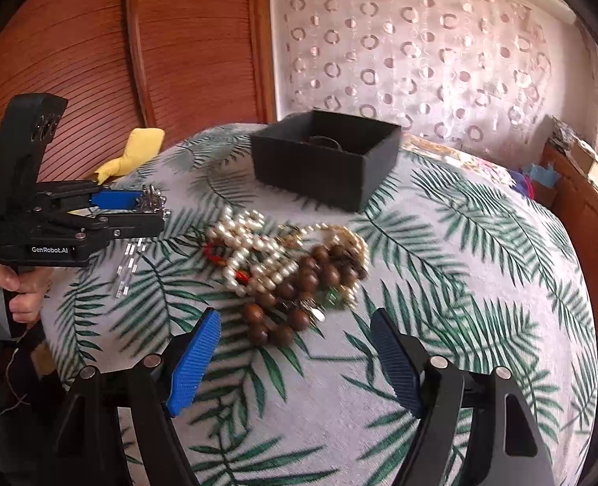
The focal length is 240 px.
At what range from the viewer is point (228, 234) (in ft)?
0.562

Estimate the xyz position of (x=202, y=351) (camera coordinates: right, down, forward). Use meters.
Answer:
(-0.040, 0.044, 0.087)

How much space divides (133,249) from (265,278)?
15.0 cm

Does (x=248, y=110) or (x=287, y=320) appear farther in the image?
(x=248, y=110)

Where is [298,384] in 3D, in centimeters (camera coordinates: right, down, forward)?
(0.0, 7.6, 11.5)

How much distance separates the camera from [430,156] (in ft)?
3.316

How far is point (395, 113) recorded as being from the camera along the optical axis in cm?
170.9

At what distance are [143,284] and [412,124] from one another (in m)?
2.120

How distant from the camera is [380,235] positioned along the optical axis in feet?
0.643

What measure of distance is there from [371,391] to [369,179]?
0.532 feet

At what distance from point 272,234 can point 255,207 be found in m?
0.045

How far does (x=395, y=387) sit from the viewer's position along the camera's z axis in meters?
0.076

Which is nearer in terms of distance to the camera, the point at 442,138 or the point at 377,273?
the point at 377,273

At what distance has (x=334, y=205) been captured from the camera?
227 mm

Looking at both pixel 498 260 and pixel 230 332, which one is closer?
pixel 230 332

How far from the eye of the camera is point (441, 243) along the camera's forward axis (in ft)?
0.611

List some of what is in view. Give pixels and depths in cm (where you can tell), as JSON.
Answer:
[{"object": "bed cover", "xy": [455, 259], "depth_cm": 17.2}, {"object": "wooden headboard", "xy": [98, 62]}, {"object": "wooden beads", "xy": [297, 287], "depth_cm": 14.3}]

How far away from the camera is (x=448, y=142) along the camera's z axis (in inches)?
63.70
